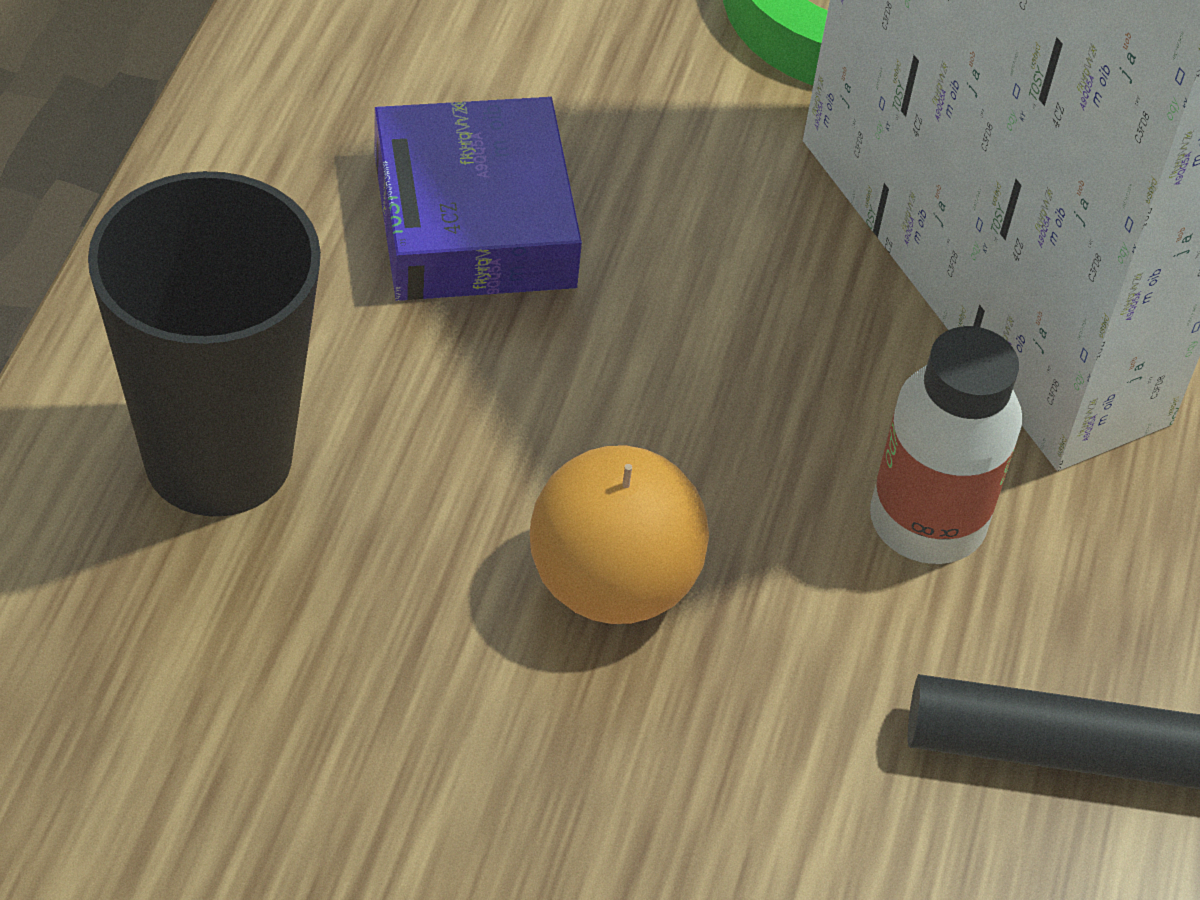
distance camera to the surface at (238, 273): 35.6 inches
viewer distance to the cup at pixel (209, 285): 35.8 inches
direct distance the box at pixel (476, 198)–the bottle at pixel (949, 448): 8.5 inches
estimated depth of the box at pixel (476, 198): 38.9 inches
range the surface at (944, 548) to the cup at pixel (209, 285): 10.8 inches
